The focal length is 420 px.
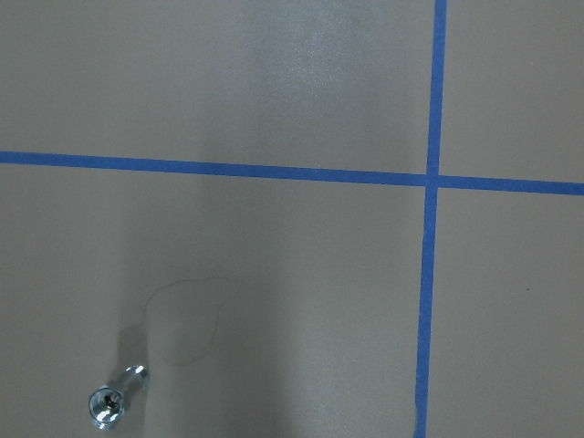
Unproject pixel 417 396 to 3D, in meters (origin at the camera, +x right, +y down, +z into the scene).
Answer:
(0.102, 0.146, 0.343)

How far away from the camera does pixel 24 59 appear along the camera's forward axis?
1.160 ft

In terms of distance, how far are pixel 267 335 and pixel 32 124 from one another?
0.867 feet

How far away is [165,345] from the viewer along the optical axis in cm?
34.6

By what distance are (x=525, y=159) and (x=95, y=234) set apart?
1.186 ft

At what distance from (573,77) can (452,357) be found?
0.832ft

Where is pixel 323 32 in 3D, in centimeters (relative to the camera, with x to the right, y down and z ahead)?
(2.6, -15.5, 35.2)

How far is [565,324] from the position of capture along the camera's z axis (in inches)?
13.54

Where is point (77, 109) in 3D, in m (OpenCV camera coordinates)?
(-0.180, -0.090, 0.352)

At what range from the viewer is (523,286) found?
345mm

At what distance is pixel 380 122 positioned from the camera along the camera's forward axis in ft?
1.148

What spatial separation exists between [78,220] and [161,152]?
90 mm

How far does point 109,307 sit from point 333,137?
0.232 m

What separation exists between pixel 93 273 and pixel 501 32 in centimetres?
39.5

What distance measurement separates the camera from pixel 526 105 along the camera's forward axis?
0.349 m

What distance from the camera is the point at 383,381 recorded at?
13.54 inches

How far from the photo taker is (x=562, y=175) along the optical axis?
347mm

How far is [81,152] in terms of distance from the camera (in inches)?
13.83
